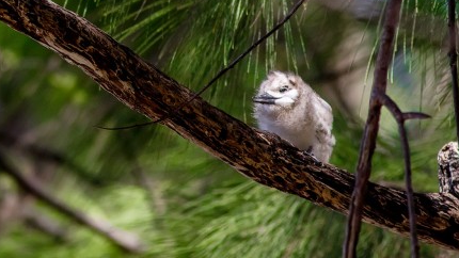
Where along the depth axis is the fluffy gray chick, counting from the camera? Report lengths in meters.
around 1.45 metres
